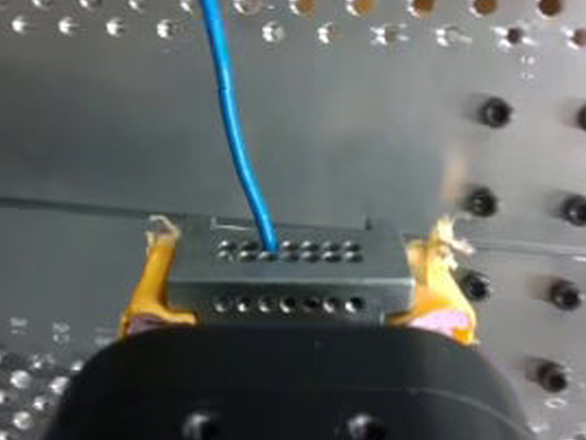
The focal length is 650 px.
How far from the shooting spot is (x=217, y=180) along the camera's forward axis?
252 millimetres

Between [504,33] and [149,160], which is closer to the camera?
[504,33]

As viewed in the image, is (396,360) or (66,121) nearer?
(396,360)

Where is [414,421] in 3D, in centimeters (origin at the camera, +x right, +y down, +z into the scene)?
(1.3, 2.2, 7.3)

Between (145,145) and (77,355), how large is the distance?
0.099m

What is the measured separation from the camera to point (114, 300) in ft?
0.896

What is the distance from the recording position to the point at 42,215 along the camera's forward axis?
0.273 m

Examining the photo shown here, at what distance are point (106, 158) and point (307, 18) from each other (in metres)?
0.097

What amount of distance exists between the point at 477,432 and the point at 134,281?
21.5 centimetres

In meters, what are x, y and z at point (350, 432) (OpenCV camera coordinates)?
(0.006, 0.023, 0.072)

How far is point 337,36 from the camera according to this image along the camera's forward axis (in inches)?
9.09

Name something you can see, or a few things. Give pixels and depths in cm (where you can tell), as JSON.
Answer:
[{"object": "blue cable", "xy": [226, 90]}, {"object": "perforated table", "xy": [22, 156], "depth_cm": 27.0}, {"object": "connector", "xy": [285, 268], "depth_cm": 11.4}]

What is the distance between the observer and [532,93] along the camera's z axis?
0.718 ft

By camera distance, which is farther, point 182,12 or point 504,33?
point 182,12

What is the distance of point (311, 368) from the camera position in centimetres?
8.0

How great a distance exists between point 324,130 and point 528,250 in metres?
0.083

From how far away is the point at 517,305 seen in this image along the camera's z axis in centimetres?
23.5

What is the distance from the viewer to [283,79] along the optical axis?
0.237 meters
